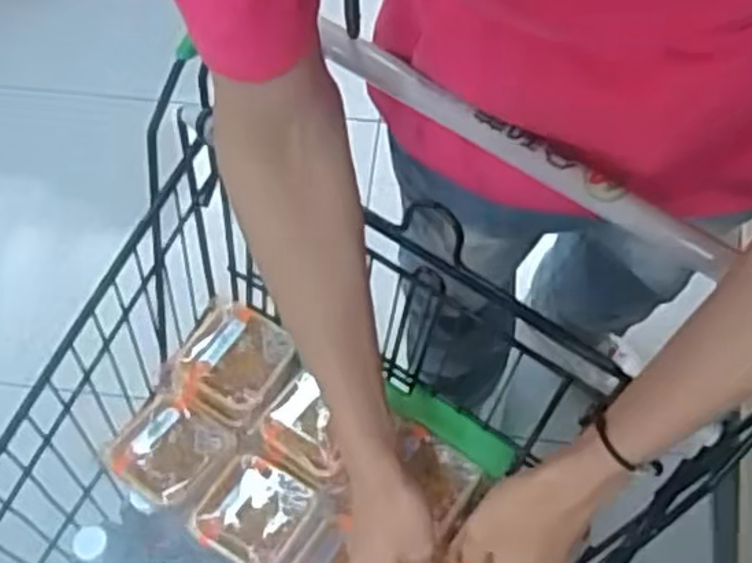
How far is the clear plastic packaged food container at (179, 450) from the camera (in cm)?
77.9
